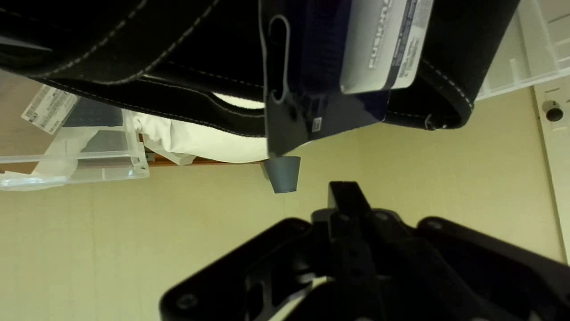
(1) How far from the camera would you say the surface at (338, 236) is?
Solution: Around 11.2 centimeters.
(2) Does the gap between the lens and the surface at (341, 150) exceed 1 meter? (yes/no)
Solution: Yes.
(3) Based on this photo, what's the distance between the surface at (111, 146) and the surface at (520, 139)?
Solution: Around 164.0 centimeters.
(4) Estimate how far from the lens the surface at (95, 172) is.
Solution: Around 83.7 centimeters.
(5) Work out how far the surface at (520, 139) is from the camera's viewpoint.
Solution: Around 148.0 centimeters.
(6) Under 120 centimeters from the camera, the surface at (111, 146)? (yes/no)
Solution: Yes.
